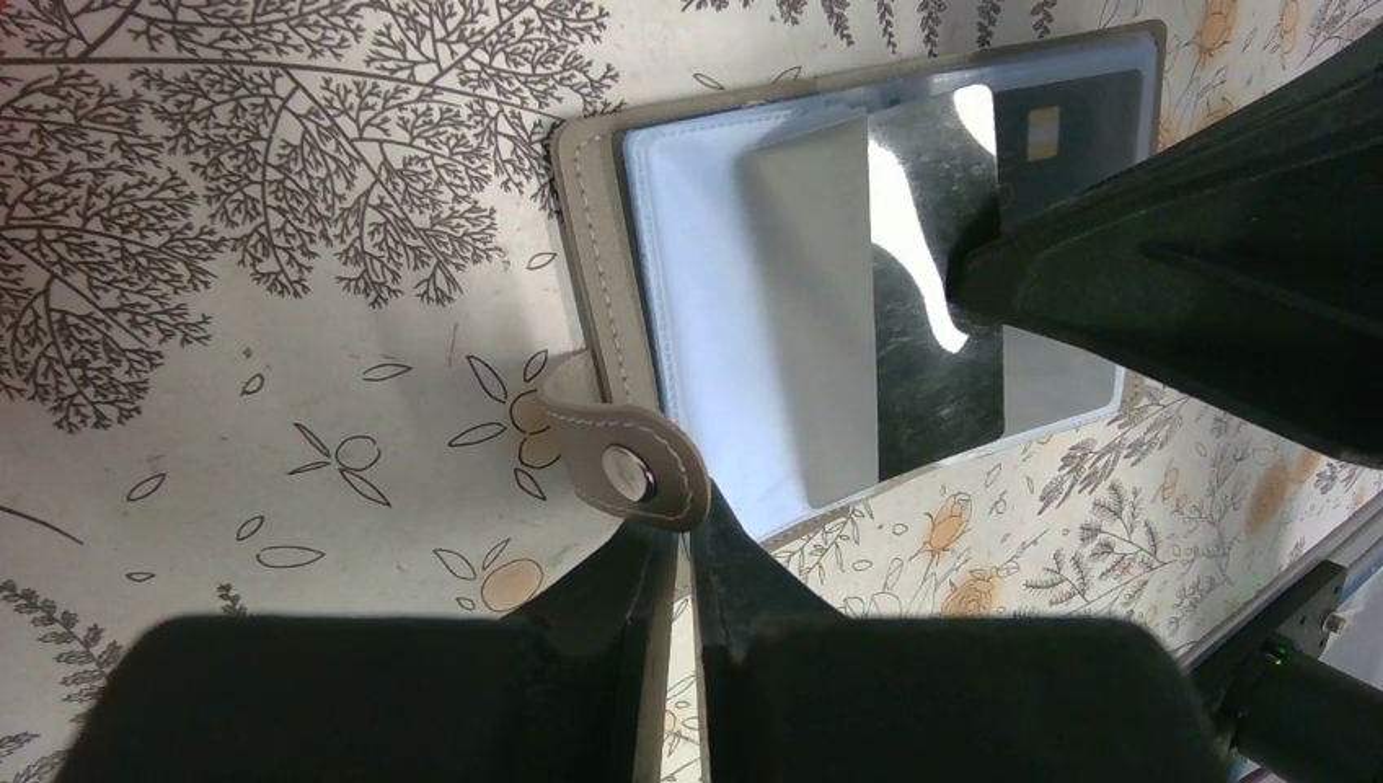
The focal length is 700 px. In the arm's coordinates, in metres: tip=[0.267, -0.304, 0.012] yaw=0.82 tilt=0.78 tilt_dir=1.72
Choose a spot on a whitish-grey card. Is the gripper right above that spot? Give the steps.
Whitish-grey card: pixel (816, 310)
Spot straight below the gripper: (670, 477)
Gap right in the image ~ 0.029 m
Gap up in the image ~ 0.035 m
Image right, in the arm's axes = (cos(yaw), sin(yaw)) = (cos(0.82), sin(0.82)) = (0.682, 0.731)
Image up, in the arm's axes = (-sin(yaw), cos(yaw)) = (-0.731, 0.682)
Move = gap right * image right + gap up * image up = 0.029 * (0.682, 0.731) + 0.035 * (-0.731, 0.682) = (-0.006, 0.045) m
Goal = tip + move = (0.267, -0.304) + (-0.006, 0.045) = (0.261, -0.259) m
Distance to move = sqrt((-0.006)**2 + 0.045**2) = 0.045 m
Lined up (within 0.02 m)? 0.045 >= 0.02, so no
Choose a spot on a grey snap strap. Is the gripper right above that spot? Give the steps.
Grey snap strap: pixel (628, 465)
Spot straight below the gripper: (670, 477)
Gap right in the image ~ -0.020 m
Gap up in the image ~ 0.014 m
Image right, in the arm's axes = (cos(yaw), sin(yaw)) = (cos(0.82), sin(0.82)) = (0.682, 0.731)
Image up, in the arm's axes = (-sin(yaw), cos(yaw)) = (-0.731, 0.682)
Move = gap right * image right + gap up * image up = -0.020 * (0.682, 0.731) + 0.014 * (-0.731, 0.682) = (-0.024, -0.005) m
Goal = tip + move = (0.267, -0.304) + (-0.024, -0.005) = (0.243, -0.309) m
Distance to move = sqrt((-0.024)**2 + (-0.005)**2) = 0.025 m
Lined up (within 0.02 m)? 0.025 >= 0.02, so no
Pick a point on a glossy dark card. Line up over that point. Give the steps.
Glossy dark card: pixel (930, 351)
Spot straight below the gripper: (670, 477)
Gap right in the image ~ 0.061 m
Gap up in the image ~ 0.024 m
Image right, in the arm's axes = (cos(yaw), sin(yaw)) = (cos(0.82), sin(0.82)) = (0.682, 0.731)
Image up, in the arm's axes = (-sin(yaw), cos(yaw)) = (-0.731, 0.682)
Move = gap right * image right + gap up * image up = 0.061 * (0.682, 0.731) + 0.024 * (-0.731, 0.682) = (0.024, 0.061) m
Goal = tip + move = (0.267, -0.304) + (0.024, 0.061) = (0.291, -0.243) m
Distance to move = sqrt(0.024**2 + 0.061**2) = 0.066 m
Lined up already (within 0.02 m)? 0.066 >= 0.02, so no
